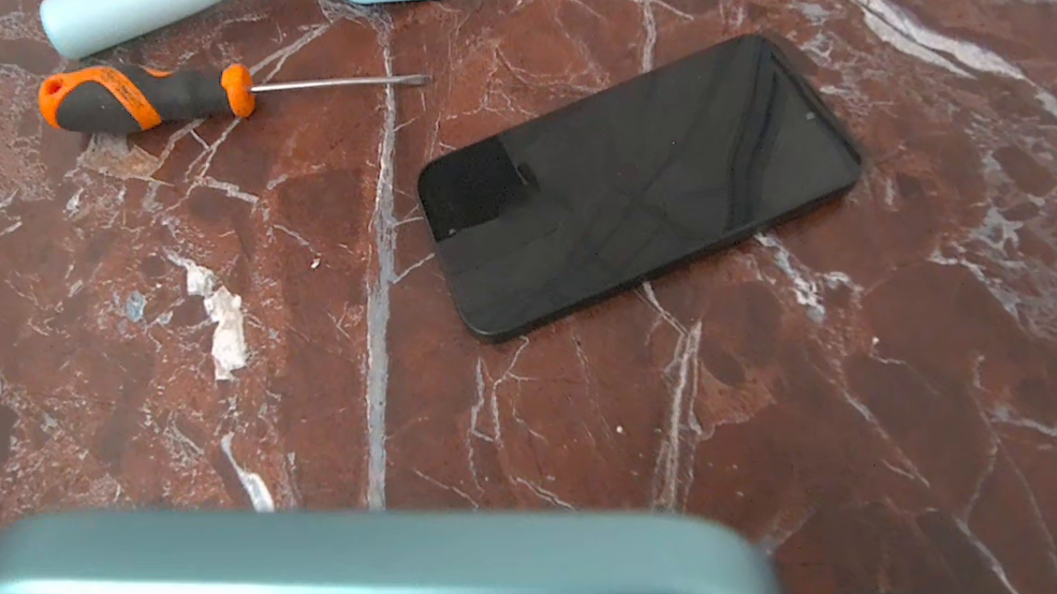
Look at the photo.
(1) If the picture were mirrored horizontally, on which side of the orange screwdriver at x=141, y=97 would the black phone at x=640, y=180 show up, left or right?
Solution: left
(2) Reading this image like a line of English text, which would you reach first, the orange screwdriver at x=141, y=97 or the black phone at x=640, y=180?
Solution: the orange screwdriver
